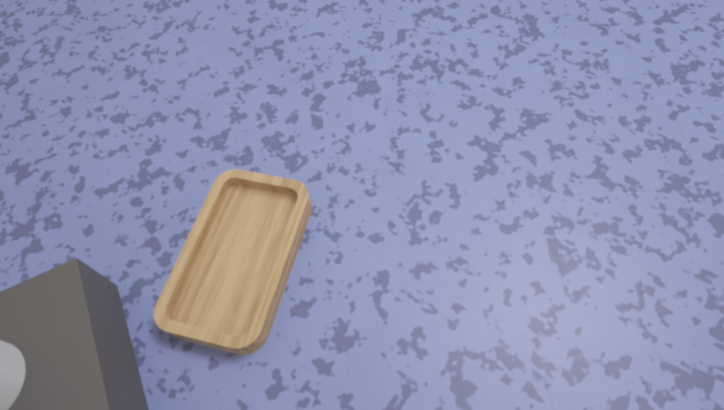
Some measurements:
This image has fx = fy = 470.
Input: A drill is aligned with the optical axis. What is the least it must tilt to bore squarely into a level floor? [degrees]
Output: 30
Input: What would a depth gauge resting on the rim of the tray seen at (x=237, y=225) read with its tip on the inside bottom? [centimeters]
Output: 0.8
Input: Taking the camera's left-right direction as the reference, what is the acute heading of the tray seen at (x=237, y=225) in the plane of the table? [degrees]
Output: 76
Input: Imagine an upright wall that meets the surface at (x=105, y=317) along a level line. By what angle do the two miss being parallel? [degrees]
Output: 0
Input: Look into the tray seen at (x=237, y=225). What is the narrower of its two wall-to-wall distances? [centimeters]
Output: 4.4
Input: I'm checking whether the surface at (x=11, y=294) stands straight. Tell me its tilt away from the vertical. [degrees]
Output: 90
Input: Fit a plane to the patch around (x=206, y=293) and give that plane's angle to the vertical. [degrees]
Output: 90
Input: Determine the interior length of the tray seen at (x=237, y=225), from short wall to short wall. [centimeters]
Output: 8.3
